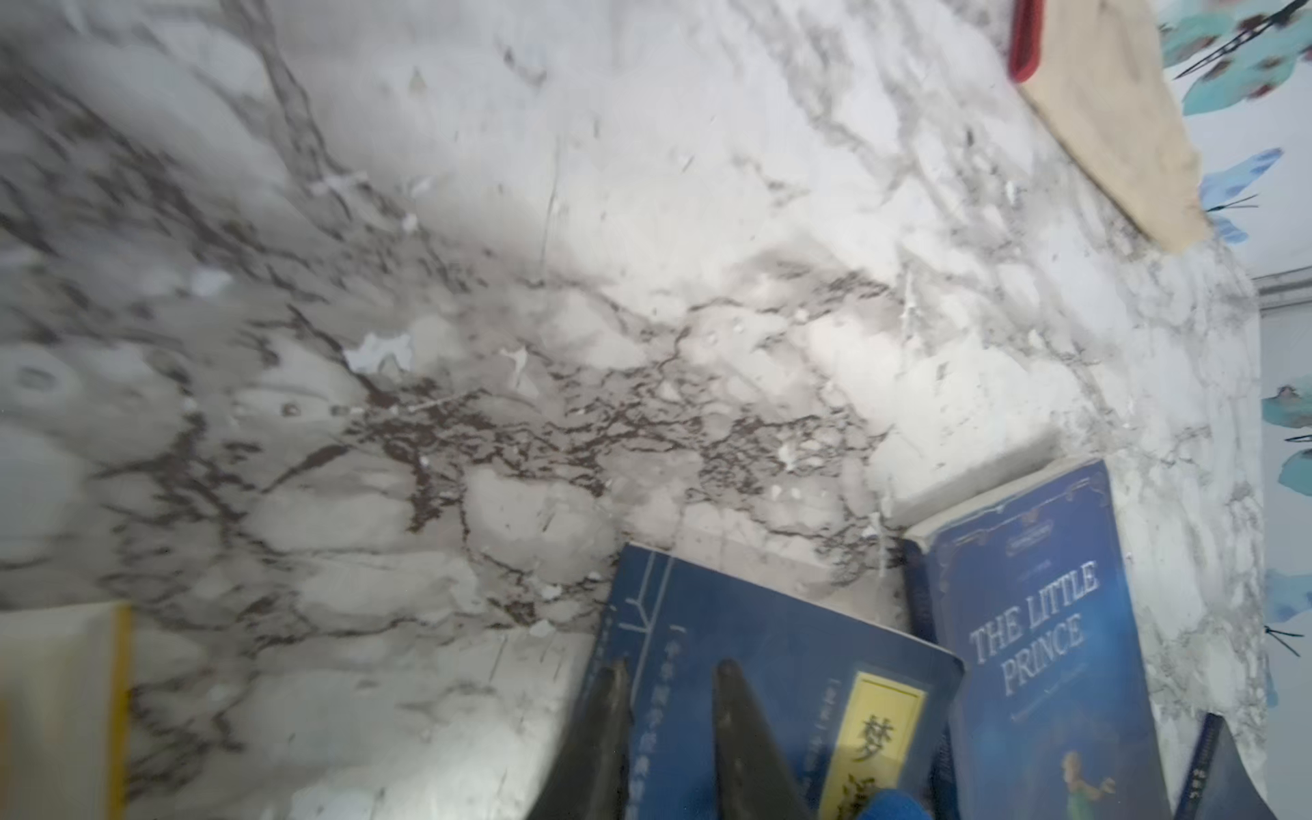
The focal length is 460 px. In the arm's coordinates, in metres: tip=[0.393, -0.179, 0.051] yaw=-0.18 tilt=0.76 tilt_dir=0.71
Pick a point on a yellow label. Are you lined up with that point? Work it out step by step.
Yellow label: pixel (881, 713)
Where the gripper would land if it went straight down: (605, 635)
Offset right in the image ≈ 0.095 m
Offset up in the image ≈ -0.037 m
Image right, in the arm's axes = (cos(yaw), sin(yaw)) = (cos(-0.18), sin(-0.18)) = (0.984, -0.179)
Image up, in the arm's axes = (-sin(yaw), cos(yaw)) = (0.179, 0.984)
Move = offset right × image right + offset up × image up = 0.095 × (0.984, -0.179) + (-0.037) × (0.179, 0.984) = (0.087, -0.053) m
Target = tip + move = (0.393, -0.179) + (0.087, -0.053) = (0.480, -0.232) m
Distance to move = √(0.087² + (-0.053)²) = 0.102 m
Lined up (within 0.02 m)? 0.102 ≥ 0.02, so no
